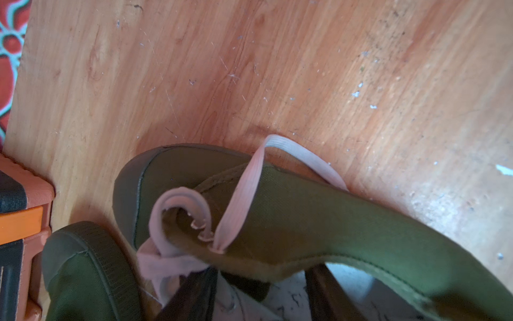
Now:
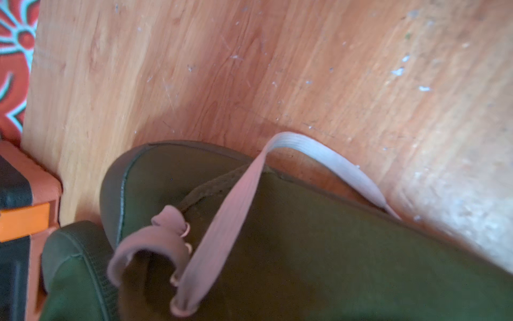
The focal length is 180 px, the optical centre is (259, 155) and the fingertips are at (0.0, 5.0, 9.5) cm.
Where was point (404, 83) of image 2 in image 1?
[360, 102]
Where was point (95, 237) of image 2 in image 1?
[98, 235]
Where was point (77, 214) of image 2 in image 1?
[72, 217]
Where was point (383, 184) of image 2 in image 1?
[347, 176]
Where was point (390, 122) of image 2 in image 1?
[351, 130]
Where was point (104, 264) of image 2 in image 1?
[109, 258]
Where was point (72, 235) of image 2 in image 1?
[75, 234]
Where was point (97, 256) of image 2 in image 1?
[102, 252]
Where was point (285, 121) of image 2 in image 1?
[274, 128]
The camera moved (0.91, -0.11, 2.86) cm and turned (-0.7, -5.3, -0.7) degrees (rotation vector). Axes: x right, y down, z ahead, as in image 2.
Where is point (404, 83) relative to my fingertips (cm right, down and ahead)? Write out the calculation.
Match in image 1: (360, 102)
Lens distortion: small
Corrected for the turn = (360, 102) rotated by (0.7, 5.3, 0.7) degrees = (384, 98)
Parallax in x = 384 - 404 = -20 px
Pixels from centre = 384 - 259 = 125 px
Depth = (focal length * move right - pixels from centre * move ahead) / parallax = (180 * 0.91 - 125 * 2.86) / (-20) = (163.8 - 357.5) / (-20) = -193.7 / (-20) = 9.7 cm
Right of the camera: about 7.8 cm
Down from the camera: about -3.6 cm
From the fingertips = (right, down, depth) - fingertips = (7.8, -3.6, 9.7) - (0.0, 5.0, 9.5) = (7.8, -8.6, 0.2) cm
Is that point where the fingertips would close? no
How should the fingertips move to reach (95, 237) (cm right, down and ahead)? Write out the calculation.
Match in image 1: (98, 235)
Lens distortion: small
Corrected for the turn = (98, 235) rotated by (0.7, 5.3, 0.7) degrees = (126, 225)
Parallax in x = 126 - 95 = 31 px
Pixels from centre = 126 - 259 = -133 px
Depth = (focal length * move right - pixels from centre * move ahead) / parallax = (180 * 0.91 - (-133) * 2.86) / 31 = (163.8 - (-380.38)) / 31 = 544.18 / 31 = 17.6 cm
Right of the camera: about -16.1 cm
Down from the camera: about 7.5 cm
From the fingertips = (right, down, depth) - fingertips = (-16.1, 7.5, 17.6) - (0.0, 5.0, 9.5) = (-16.1, 2.5, 8.1) cm
Is that point where the fingertips would close? no
